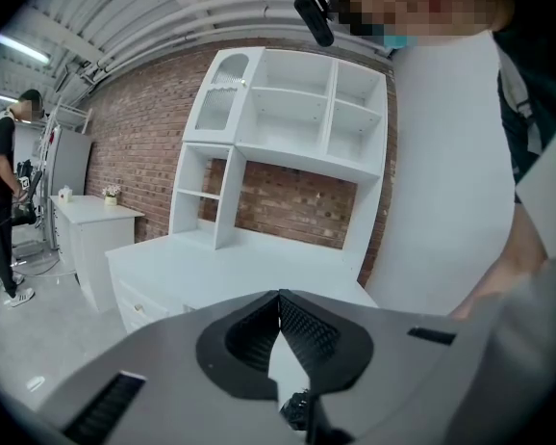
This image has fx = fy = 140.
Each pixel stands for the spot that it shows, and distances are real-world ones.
Query: Estimate the distance that separates the spot at (x=379, y=222) and the spot at (x=271, y=241). Tell me briefly.
Result: They're about 756 millimetres apart.
Query: Along the viewing direction, how far away is the spot at (x=307, y=287)? Tell me briefly.
Result: Its depth is about 525 millimetres.
Query: I'd like to know which is nearer the camera: the spot at (x=160, y=245) or the spot at (x=183, y=190). Tell me briefly.
Result: It's the spot at (x=160, y=245).
Query: For this image, is the camera closer to the spot at (x=140, y=229) or not, when compared with the spot at (x=306, y=87)?
Result: no
Query: depth from camera for the spot at (x=379, y=222)
Tell me briefly.
Result: Its depth is about 901 millimetres.
